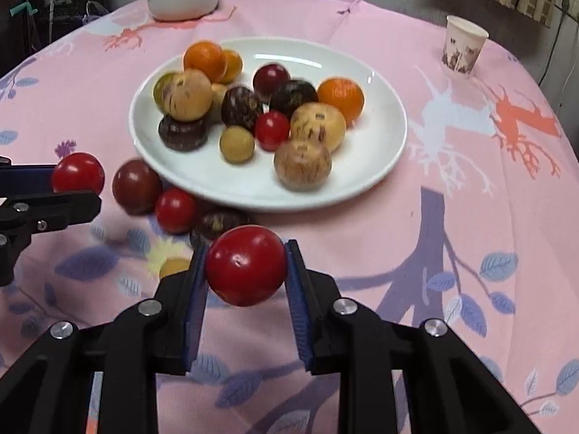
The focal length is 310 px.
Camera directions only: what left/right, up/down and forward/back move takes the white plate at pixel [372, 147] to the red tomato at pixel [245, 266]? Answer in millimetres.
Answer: Left: 110 mm, down: 54 mm and back: 151 mm.
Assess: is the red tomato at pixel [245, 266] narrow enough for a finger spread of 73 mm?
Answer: Yep.
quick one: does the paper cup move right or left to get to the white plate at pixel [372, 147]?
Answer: Left.
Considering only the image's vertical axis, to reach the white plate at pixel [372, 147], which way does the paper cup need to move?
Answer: Down.
